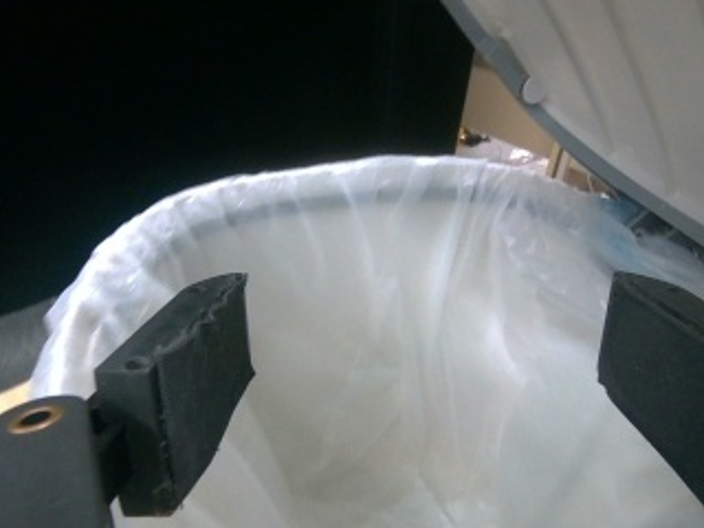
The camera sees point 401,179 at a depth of 22.9 cm.
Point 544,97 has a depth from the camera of 20.2 cm.
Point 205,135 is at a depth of 115.2 cm.
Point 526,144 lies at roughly 151.9 cm from the camera.
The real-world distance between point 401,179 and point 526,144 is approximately 144.3 cm.
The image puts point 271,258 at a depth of 22.8 cm.
